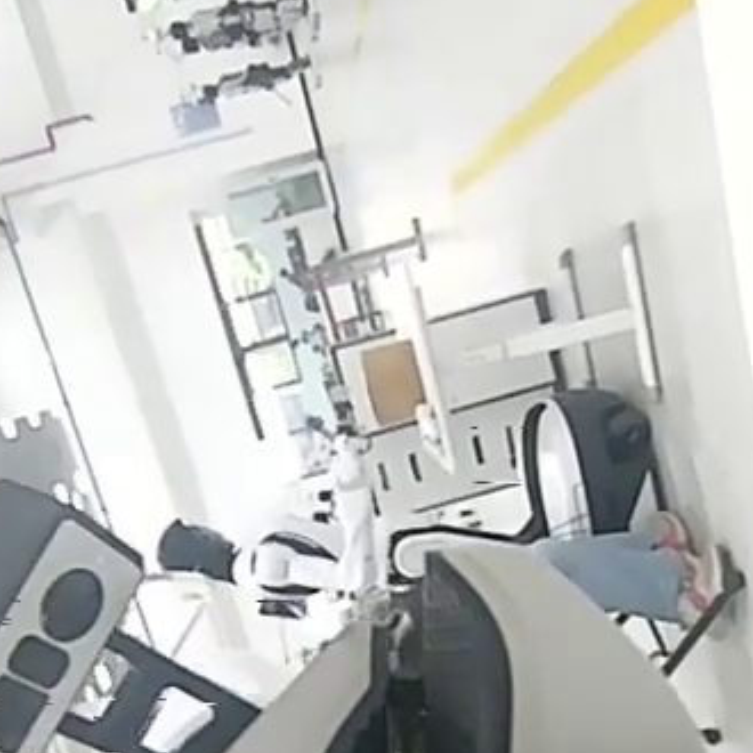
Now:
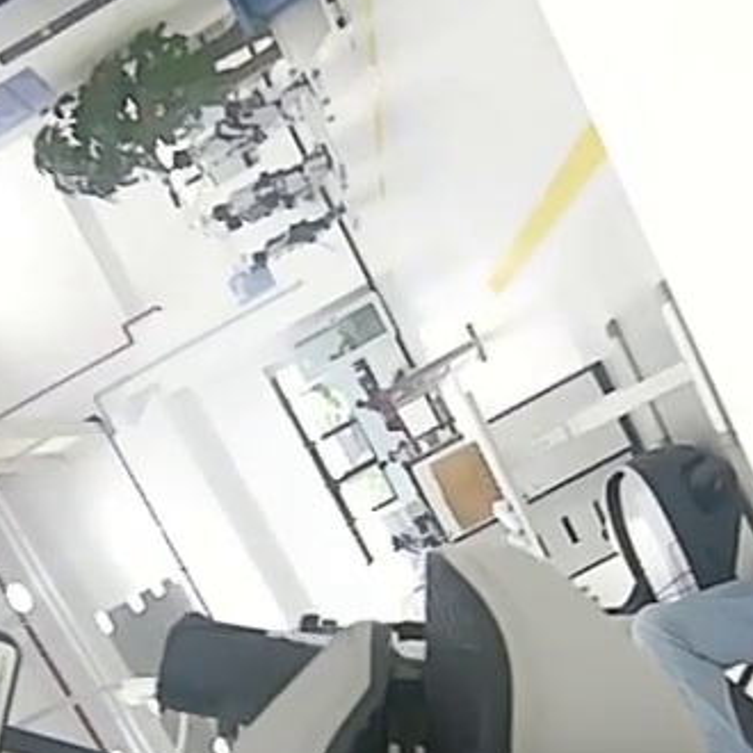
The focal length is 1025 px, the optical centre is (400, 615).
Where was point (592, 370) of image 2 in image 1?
[534, 296]
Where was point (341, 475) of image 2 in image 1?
[248, 344]
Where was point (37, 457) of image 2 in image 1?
out of view
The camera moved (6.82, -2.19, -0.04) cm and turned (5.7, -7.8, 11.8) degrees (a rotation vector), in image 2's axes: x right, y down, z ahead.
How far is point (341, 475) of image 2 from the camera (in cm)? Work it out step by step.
In image 1: (248, 344)
Lens distortion: small
Corrected for the turn = (248, 344) rotated by (-5.7, 7.8, -11.8) degrees = (349, 474)
Parallax in x = 349 - 341 = 8 px, too small to triangulate
Depth by eye ≈ 628.4 cm
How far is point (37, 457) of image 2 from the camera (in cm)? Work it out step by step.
In image 1: out of view, so can't triangulate
Depth by eye ≈ 687.3 cm
